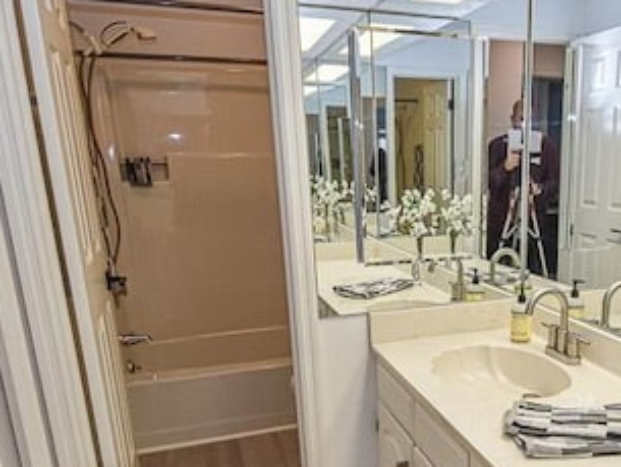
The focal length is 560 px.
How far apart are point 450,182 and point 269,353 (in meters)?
1.64

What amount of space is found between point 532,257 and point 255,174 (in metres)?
1.73

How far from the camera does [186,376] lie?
2975 millimetres

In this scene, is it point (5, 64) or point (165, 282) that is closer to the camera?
point (5, 64)

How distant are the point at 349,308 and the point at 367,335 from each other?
0.36 ft

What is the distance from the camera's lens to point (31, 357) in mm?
1670

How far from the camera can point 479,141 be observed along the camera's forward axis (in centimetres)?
209

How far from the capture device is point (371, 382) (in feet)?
6.22

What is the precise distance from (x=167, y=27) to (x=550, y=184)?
207 centimetres

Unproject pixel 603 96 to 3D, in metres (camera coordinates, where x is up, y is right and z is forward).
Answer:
(0.45, 0.96, 1.71)

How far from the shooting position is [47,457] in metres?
1.71

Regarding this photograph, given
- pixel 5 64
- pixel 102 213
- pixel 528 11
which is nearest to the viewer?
pixel 5 64

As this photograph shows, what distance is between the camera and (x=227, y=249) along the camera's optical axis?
128 inches

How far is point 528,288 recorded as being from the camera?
1.91m

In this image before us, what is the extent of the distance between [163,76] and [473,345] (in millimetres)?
2165

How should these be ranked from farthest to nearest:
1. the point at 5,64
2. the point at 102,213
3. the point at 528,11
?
the point at 102,213 > the point at 528,11 > the point at 5,64

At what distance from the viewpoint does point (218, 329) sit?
3.30m

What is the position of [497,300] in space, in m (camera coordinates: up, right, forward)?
(-0.25, 0.69, 1.93)

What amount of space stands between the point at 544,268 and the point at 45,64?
1.67 meters

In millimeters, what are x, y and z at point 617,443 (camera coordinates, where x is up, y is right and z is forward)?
(-436, 639, 1031)

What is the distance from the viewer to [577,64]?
181 centimetres

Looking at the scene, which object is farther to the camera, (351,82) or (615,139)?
(351,82)

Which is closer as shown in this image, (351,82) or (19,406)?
(19,406)
